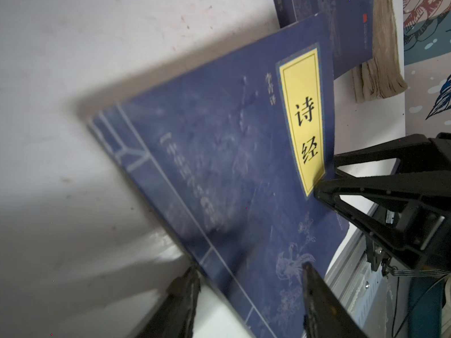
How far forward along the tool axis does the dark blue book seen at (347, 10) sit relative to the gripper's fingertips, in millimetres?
Around 162 mm to go.

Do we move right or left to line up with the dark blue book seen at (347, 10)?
Right, as far as I can tell.

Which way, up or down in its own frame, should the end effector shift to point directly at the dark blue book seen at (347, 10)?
Go up.

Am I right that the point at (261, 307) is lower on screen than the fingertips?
Yes.

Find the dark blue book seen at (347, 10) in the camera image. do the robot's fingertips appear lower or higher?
In the camera image, the robot's fingertips appear lower than the dark blue book seen at (347, 10).

